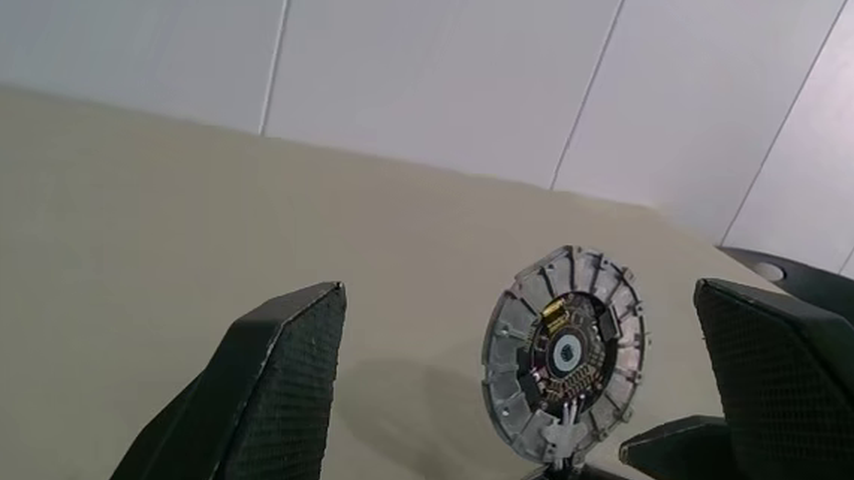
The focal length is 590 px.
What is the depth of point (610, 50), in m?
0.764
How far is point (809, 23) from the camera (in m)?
0.887
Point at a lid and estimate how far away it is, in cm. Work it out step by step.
Location: (564, 349)
Endpoints: (537, 460), (589, 250)
Size in the image = √((589 − 537)² + (460 − 250)²) = 216 px
Actual size ≈ 8.8 cm
Distance = focal length × actual size / size in the image = 590 × 8.8 / 216 = 24.0 cm
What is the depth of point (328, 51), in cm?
61.5
